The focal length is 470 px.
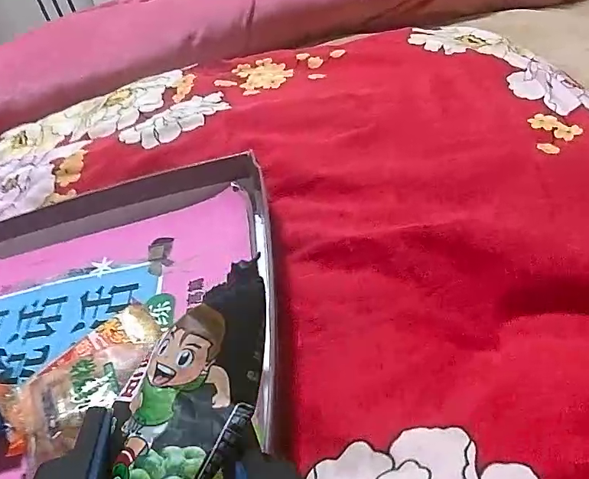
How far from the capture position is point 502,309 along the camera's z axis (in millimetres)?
219

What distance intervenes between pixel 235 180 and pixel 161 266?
80 millimetres

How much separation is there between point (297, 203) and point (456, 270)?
0.12 metres

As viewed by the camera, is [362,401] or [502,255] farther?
[502,255]

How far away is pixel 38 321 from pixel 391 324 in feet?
0.69

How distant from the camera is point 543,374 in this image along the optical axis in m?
0.18

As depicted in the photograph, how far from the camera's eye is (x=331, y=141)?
336 millimetres

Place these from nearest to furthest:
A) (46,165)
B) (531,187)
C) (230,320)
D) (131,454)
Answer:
(131,454) < (230,320) < (531,187) < (46,165)

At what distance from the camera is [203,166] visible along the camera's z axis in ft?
1.04

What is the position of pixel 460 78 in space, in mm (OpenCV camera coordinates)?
(154, -143, 387)

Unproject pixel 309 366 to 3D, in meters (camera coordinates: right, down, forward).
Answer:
(0.008, 0.056, 0.206)

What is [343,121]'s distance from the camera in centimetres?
35.8

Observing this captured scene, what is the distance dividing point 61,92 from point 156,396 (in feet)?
2.06

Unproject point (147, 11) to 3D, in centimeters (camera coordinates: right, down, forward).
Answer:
(-21.0, -37.2, 66.4)

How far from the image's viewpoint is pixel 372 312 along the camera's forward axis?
0.22 m

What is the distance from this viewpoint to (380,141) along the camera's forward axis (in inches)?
12.87

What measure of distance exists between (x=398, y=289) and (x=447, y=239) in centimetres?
3.9

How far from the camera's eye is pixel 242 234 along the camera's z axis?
11.14 inches

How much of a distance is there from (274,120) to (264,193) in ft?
0.43

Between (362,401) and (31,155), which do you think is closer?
(362,401)

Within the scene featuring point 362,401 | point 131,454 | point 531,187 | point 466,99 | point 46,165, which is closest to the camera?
point 131,454

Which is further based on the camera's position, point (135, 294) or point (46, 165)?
point (46, 165)

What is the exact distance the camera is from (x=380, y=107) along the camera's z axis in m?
0.37
